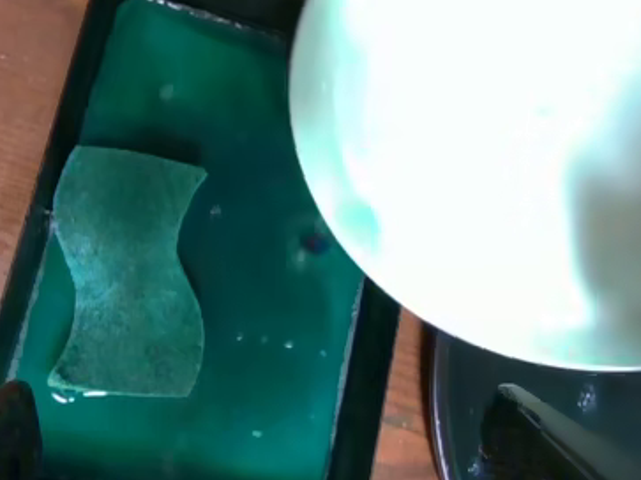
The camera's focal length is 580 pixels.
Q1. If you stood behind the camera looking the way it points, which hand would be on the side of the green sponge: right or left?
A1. Left.

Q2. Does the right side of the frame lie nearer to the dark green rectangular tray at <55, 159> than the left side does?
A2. No.

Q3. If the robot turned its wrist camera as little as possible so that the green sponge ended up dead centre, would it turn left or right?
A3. Left.

